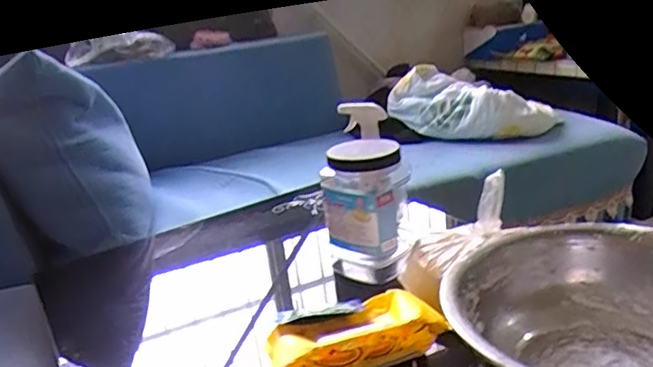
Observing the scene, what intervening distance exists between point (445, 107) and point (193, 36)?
0.865 meters

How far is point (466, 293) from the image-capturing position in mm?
641

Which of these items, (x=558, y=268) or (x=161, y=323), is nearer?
(x=558, y=268)

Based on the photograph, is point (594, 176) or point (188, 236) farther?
point (188, 236)

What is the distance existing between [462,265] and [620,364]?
0.653 ft

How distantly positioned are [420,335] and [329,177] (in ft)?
1.180

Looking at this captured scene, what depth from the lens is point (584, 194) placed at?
1.622 m

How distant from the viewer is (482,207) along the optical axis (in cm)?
78.9

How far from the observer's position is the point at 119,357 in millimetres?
1307

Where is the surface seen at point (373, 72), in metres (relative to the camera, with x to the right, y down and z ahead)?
(0.201, -0.480, 2.381)

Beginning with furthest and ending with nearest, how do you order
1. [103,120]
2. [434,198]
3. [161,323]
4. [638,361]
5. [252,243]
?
[161,323]
[252,243]
[434,198]
[103,120]
[638,361]

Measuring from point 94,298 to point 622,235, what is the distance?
1059 millimetres

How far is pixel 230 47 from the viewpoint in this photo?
205.2 centimetres

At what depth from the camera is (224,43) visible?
2.022m

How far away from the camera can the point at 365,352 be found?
2.050 feet

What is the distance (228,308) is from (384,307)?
2.281 metres

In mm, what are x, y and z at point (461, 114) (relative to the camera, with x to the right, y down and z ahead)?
(420, -216, 1721)

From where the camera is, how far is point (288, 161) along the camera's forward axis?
1955mm

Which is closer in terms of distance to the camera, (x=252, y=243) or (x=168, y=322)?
(x=252, y=243)

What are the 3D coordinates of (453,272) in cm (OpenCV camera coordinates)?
(14.7, 10.3, 63.7)

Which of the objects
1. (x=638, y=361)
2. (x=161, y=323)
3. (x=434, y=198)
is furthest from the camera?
(x=161, y=323)

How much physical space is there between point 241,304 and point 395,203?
2.146m

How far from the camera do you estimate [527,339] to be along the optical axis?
2.180ft
